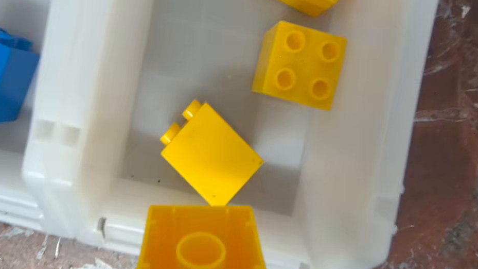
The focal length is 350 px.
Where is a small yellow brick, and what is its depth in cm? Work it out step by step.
Location: (302, 55)
Endpoints: (290, 100), (309, 29)
Span in pixels = sqrt((309 - 290)**2 + (100 - 29)**2) = 73 px
Real span ~ 3.1 cm
Depth = focal length * real span / span in pixels = 350 * 3.1 / 73 = 14.9 cm
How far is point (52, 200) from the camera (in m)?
0.13
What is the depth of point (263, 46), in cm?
18.8
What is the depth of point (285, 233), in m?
0.17
